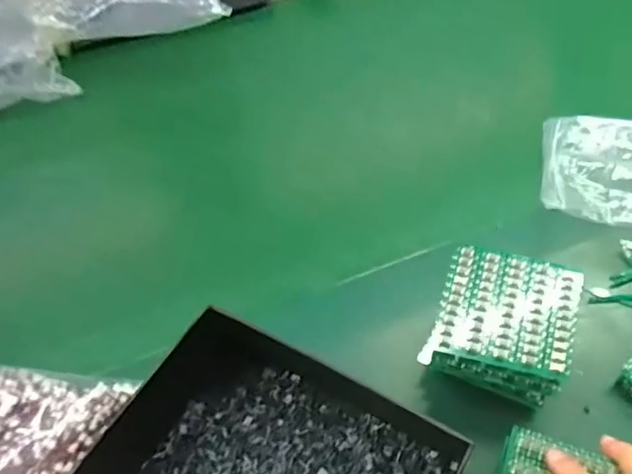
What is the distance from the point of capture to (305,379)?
0.38 metres

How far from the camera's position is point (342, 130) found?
2.440 ft

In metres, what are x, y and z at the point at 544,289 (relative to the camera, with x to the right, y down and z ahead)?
(0.154, 0.035, 0.351)

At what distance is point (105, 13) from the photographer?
611 millimetres

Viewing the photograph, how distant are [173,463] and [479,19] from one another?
720 millimetres

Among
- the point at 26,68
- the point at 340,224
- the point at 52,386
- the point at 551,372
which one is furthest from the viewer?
the point at 340,224

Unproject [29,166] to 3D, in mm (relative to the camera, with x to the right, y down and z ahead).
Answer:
(-283, -69, 670)

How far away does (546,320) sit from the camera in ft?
1.11

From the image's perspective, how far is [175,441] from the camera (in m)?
0.38

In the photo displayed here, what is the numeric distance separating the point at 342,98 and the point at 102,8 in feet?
0.88

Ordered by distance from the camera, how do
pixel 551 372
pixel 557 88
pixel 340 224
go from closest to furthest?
1. pixel 551 372
2. pixel 340 224
3. pixel 557 88

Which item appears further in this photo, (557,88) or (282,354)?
(557,88)

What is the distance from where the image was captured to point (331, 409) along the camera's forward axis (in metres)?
0.37

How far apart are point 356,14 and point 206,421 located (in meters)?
0.55

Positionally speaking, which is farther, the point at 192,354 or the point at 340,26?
the point at 340,26

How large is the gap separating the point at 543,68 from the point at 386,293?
1.497ft

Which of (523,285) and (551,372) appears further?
(523,285)

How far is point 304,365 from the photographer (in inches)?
15.30

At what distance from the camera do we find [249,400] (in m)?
0.38

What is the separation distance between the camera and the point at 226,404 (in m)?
0.38

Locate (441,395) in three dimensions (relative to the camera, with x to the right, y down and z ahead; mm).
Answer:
(95, 119, 404)

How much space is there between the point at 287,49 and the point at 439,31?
23.0cm

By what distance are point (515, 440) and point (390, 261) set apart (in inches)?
17.39
